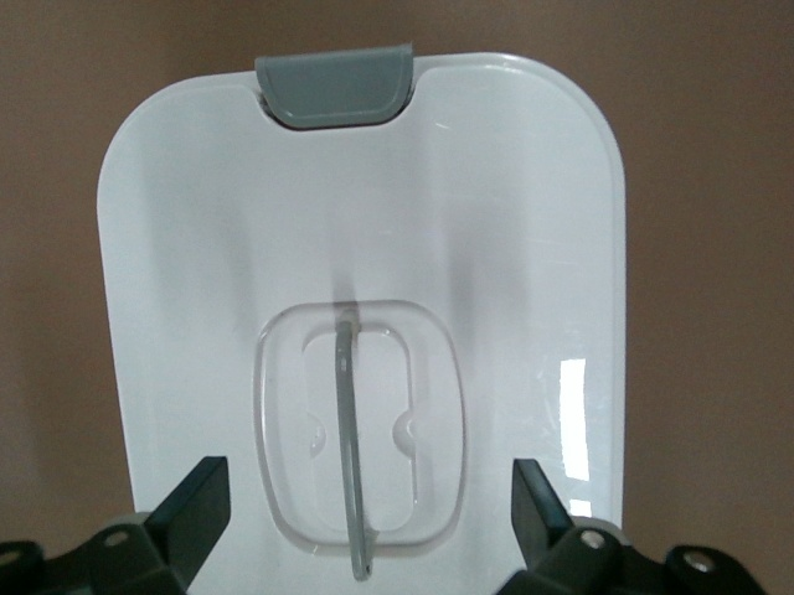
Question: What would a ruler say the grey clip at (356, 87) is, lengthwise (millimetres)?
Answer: ~60 mm

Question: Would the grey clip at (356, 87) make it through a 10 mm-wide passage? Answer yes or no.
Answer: no

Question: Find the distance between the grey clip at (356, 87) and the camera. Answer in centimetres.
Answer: ~19.1 cm

